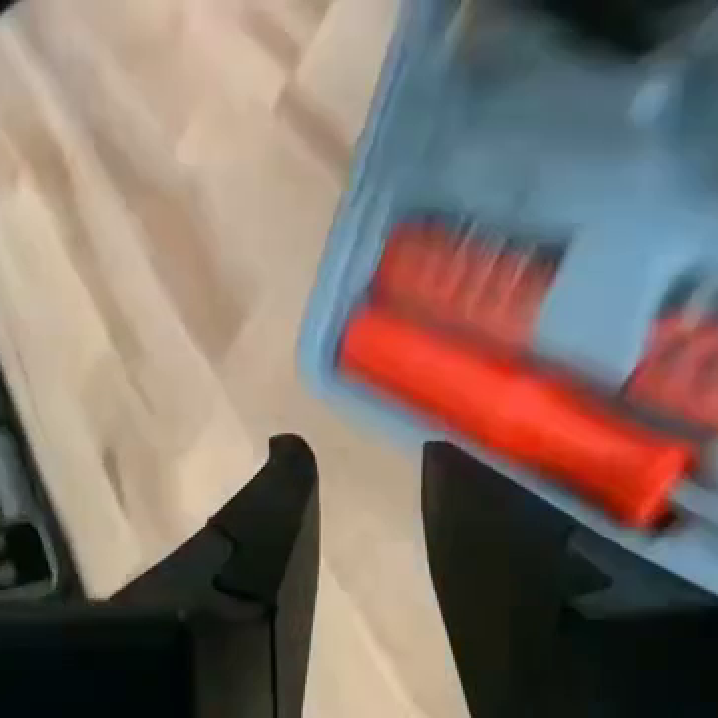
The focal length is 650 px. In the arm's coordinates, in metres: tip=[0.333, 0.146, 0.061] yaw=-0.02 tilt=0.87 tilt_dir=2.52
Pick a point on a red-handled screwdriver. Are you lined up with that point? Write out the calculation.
Red-handled screwdriver: at (517, 407)
Where the gripper would land if it went straight down: (560, 454)
Gap right in the image ≈ 0.006 m, after correcting for the viewing angle (in raw pixels, the point is left of the landing spot)
Gap up in the image ≈ 0.011 m
Image right, in the arm's axes = (cos(yaw), sin(yaw)) = (cos(-0.02), sin(-0.02)) = (1.000, -0.020)
Image up, in the arm's axes = (-sin(yaw), cos(yaw)) = (0.020, 1.000)
Move = gap right × image right + gap up × image up = 0.006 × (1.000, -0.020) + 0.011 × (0.020, 1.000) = (0.006, 0.011) m
Target = tip + move = (0.333, 0.146) + (0.006, 0.011) = (0.339, 0.157) m
Length of the move = √(0.006² + 0.011²) = 0.013 m
Lined up (within 0.02 m)? 0.013 < 0.02, so yes
